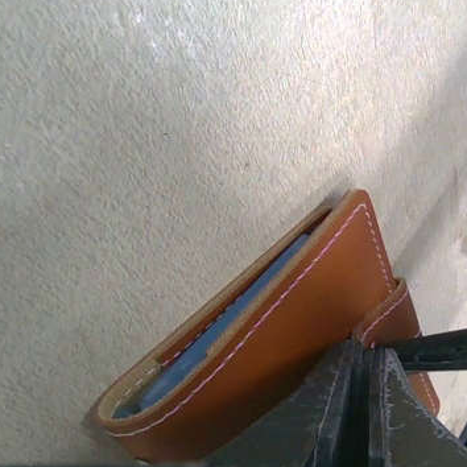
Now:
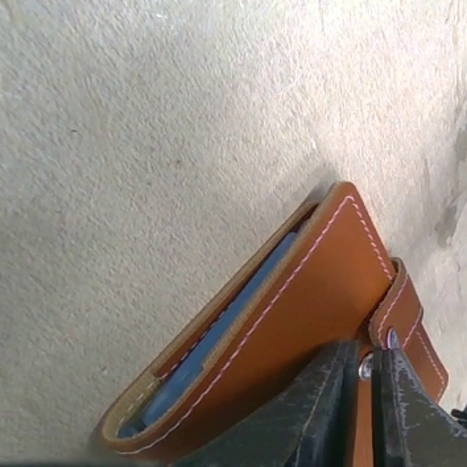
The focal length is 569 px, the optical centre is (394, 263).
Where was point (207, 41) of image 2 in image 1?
[279, 57]
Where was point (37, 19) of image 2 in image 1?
[145, 34]
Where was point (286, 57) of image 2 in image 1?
[343, 72]
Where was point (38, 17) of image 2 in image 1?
[146, 33]
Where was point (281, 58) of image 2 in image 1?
[339, 73]
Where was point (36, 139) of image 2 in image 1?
[134, 140]
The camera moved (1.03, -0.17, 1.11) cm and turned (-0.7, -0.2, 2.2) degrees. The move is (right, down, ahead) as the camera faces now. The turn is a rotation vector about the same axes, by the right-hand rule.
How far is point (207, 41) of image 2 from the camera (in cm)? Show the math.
Same point in image 1: (279, 57)
Lens distortion: small
Corrected for the turn = (279, 57) rotated by (0.7, 0.2, -2.2) degrees = (273, 54)
Shift in x = 273 − 207 = 66 px
Pixels from centre = 273 − 394 = -121 px
Depth = (focal length × move right − pixels from centre × move ahead) / shift = (569 × 1.03 − (-121) × 1.11) / 66 = (586.07 − (-134.31)) / 66 = 720.38 / 66 = 10.9 cm
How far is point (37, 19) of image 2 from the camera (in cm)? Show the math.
Same point in image 1: (145, 34)
Lens distortion: too large to triangulate
Depth ≈ 8.5 cm
